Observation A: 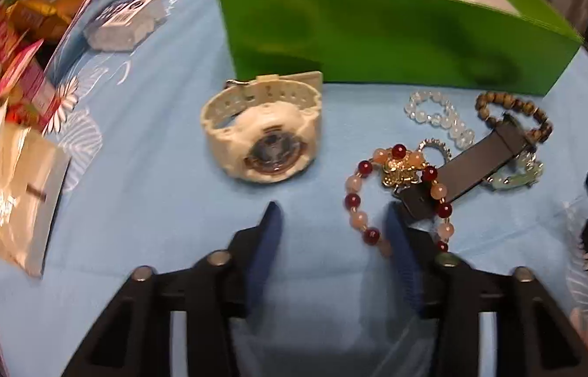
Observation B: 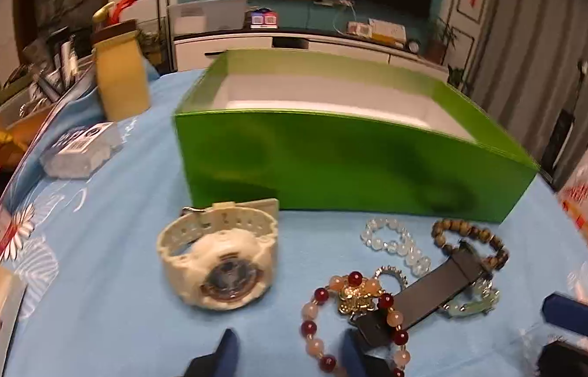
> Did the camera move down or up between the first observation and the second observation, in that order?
up
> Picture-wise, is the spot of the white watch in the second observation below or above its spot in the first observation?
below
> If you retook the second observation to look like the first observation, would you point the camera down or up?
down
